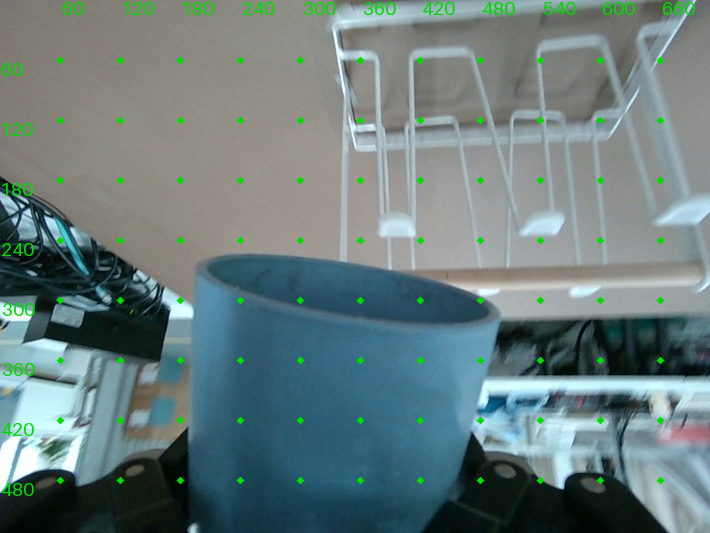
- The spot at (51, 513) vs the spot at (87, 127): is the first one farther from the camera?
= No
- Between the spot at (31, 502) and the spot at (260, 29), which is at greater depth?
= spot at (260, 29)
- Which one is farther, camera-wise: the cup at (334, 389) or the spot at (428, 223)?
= spot at (428, 223)
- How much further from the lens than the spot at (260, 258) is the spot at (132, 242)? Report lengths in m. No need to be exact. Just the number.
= 0.48
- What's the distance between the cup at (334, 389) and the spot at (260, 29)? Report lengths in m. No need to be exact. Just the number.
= 0.29
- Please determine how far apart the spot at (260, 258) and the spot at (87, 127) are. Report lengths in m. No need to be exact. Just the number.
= 0.36
